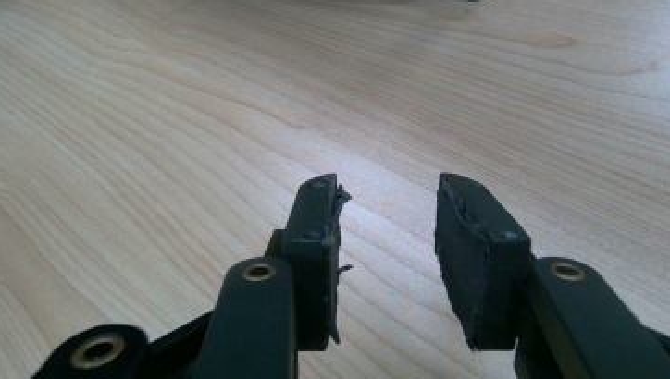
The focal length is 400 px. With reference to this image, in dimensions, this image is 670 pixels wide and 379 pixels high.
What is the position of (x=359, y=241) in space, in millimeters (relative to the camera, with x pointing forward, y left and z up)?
(158, -10, -20)

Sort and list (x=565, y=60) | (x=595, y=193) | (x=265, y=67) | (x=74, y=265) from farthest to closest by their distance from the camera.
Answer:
(x=265, y=67)
(x=74, y=265)
(x=565, y=60)
(x=595, y=193)

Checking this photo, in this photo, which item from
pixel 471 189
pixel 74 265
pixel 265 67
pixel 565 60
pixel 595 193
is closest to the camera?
pixel 471 189

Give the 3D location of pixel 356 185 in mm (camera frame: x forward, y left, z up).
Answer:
(170, -9, 2)

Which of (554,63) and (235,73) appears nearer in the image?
(554,63)

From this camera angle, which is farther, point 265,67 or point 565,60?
point 265,67

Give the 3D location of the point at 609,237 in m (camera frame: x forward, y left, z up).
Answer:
(0.133, -0.095, -0.017)

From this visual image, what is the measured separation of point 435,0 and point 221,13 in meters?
0.131

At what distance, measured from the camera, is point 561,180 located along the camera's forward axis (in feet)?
0.482

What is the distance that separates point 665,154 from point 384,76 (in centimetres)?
11.8

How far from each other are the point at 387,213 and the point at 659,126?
109 millimetres

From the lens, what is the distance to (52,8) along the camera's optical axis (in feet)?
1.020

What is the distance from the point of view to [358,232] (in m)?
0.160

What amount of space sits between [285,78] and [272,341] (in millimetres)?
174

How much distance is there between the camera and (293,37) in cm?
22.3

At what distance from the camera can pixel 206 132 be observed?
0.683ft

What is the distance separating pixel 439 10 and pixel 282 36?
0.087 metres

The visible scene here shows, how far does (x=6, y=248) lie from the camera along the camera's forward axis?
0.689 ft

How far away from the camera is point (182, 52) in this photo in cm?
24.4

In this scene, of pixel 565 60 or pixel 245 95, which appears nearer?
pixel 565 60

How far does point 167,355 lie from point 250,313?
0.015 metres

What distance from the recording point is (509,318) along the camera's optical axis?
0.246 ft

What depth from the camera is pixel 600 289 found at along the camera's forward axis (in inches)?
2.50
